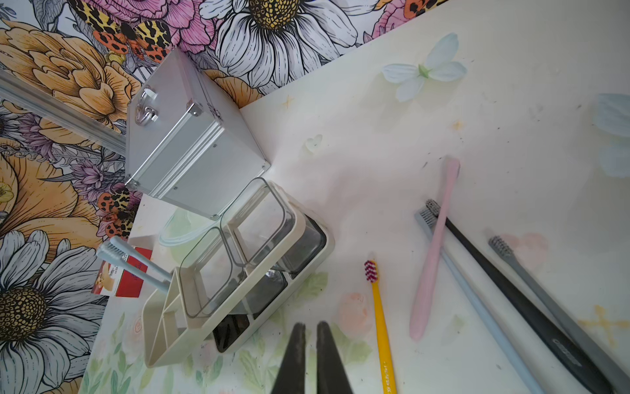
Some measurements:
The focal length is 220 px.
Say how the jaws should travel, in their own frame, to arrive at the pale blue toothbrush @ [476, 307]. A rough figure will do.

0.16 meters right; 0.09 meters down; 0.09 meters forward

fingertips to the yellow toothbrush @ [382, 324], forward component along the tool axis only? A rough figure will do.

0.10 meters

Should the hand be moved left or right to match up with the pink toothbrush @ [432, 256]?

Right

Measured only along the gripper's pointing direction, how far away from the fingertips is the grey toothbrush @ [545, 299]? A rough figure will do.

0.07 meters

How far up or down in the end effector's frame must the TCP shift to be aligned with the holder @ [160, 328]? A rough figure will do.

0.14 meters down

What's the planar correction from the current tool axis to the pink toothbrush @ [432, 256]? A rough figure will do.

0.13 meters right; 0.06 meters down

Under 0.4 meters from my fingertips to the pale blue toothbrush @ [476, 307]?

Yes

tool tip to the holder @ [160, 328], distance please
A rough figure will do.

0.25 meters

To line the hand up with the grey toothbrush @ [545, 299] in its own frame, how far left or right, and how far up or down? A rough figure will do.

0.20 meters right; 0.06 meters down

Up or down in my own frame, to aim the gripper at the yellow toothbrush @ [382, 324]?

Down

